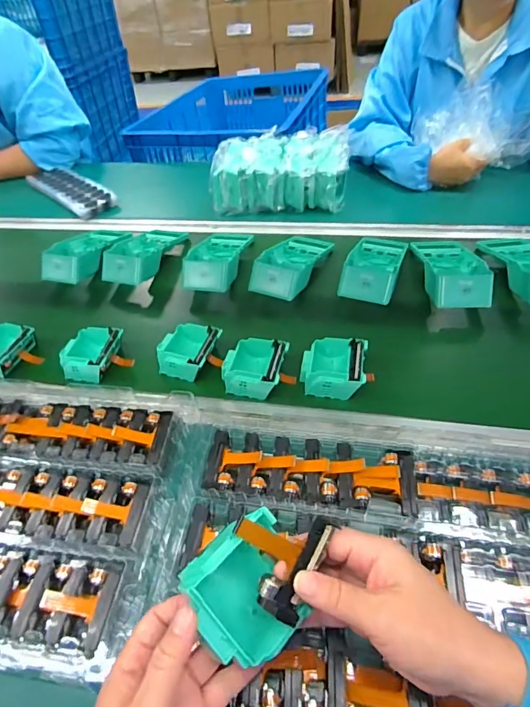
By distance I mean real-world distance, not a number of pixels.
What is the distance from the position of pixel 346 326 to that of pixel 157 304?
32.3cm

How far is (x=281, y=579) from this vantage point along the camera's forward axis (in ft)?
0.858

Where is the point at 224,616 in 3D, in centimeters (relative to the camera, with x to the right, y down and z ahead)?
(-2.8, 18.1, 27.6)

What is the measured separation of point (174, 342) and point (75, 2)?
2050mm

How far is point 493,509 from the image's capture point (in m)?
0.395

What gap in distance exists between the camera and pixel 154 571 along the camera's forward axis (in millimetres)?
369

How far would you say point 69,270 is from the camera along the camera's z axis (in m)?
0.719

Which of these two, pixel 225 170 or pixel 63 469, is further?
pixel 225 170

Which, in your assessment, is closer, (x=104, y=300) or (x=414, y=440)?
(x=414, y=440)

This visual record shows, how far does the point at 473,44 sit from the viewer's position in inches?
34.87

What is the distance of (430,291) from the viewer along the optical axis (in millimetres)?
630

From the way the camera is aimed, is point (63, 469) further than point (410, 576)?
Yes

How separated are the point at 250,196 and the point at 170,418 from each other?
56.9 cm

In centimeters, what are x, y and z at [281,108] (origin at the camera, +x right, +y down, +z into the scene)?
(6.5, -97.9, 167.0)

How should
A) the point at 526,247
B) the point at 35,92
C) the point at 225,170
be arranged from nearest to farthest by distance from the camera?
the point at 526,247 < the point at 225,170 < the point at 35,92

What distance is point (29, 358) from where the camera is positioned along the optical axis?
0.619 m

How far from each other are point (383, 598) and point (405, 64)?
1083 millimetres

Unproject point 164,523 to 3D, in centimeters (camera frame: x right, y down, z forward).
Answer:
(-10.0, 16.9, 39.9)

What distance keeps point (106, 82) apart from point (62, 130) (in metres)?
1.239

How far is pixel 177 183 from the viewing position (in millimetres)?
1206

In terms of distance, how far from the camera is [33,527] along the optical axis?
39.4cm

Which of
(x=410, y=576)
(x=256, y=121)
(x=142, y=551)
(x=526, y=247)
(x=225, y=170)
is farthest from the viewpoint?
(x=256, y=121)

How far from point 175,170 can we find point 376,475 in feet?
3.553
